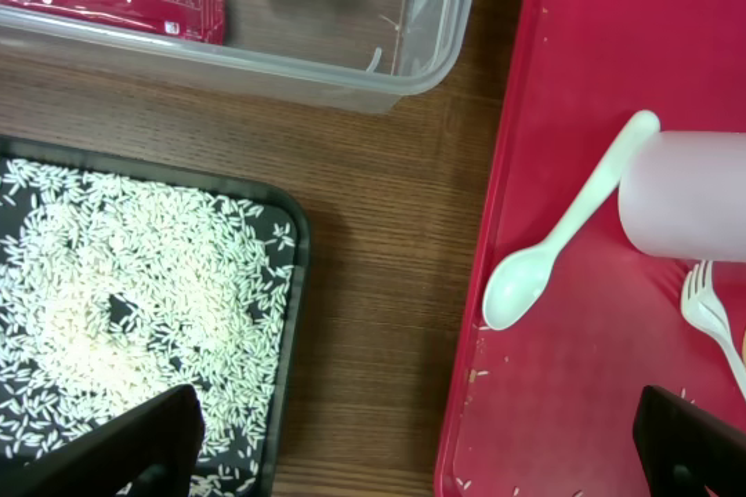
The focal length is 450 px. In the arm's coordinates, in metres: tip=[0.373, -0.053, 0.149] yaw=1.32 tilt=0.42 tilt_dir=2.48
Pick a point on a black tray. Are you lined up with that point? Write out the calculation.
Black tray: at (2, 145)
Spot straight below the gripper: (369, 289)
Error right in the picture ~ -0.175 m
Error up in the picture ~ 0.073 m
Picture right, in the arm's axes = (cos(yaw), sin(yaw)) = (cos(1.32), sin(1.32)) = (0.248, 0.969)
Picture up, in the arm's axes = (-sin(yaw), cos(yaw)) = (-0.969, 0.248)
Move = error right * picture right + error up * picture up = -0.175 * (0.248, 0.969) + 0.073 * (-0.969, 0.248) = (-0.114, -0.151) m
Target = tip + move = (0.373, -0.053) + (-0.114, -0.151) = (0.259, -0.204) m
Length of the move = sqrt((-0.114)**2 + (-0.151)**2) = 0.189 m
Lined up (within 0.02 m)? 0.189 >= 0.02, so no
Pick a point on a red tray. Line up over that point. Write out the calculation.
Red tray: at (732, 64)
Spot straight below the gripper: (369, 289)
Error right in the picture ~ 0.227 m
Error up in the picture ~ 0.140 m
Picture right, in the arm's axes = (cos(yaw), sin(yaw)) = (cos(1.32), sin(1.32)) = (0.248, 0.969)
Picture up, in the arm's axes = (-sin(yaw), cos(yaw)) = (-0.969, 0.248)
Move = error right * picture right + error up * picture up = 0.227 * (0.248, 0.969) + 0.140 * (-0.969, 0.248) = (-0.079, 0.255) m
Target = tip + move = (0.373, -0.053) + (-0.079, 0.255) = (0.294, 0.202) m
Length of the move = sqrt((-0.079)**2 + 0.255**2) = 0.267 m
Lined up to begin with (within 0.02 m)? 0.267 >= 0.02, so no
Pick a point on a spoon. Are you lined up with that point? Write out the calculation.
Spoon: at (518, 280)
Spot straight below the gripper: (369, 289)
Error right in the picture ~ 0.085 m
Error up in the picture ~ 0.005 m
Picture right, in the arm's axes = (cos(yaw), sin(yaw)) = (cos(1.32), sin(1.32)) = (0.248, 0.969)
Picture up, in the arm's axes = (-sin(yaw), cos(yaw)) = (-0.969, 0.248)
Move = error right * picture right + error up * picture up = 0.085 * (0.248, 0.969) + 0.005 * (-0.969, 0.248) = (0.016, 0.084) m
Target = tip + move = (0.373, -0.053) + (0.016, 0.084) = (0.389, 0.031) m
Length of the move = sqrt(0.016**2 + 0.084**2) = 0.086 m
Lined up (within 0.02 m)? 0.086 >= 0.02, so no
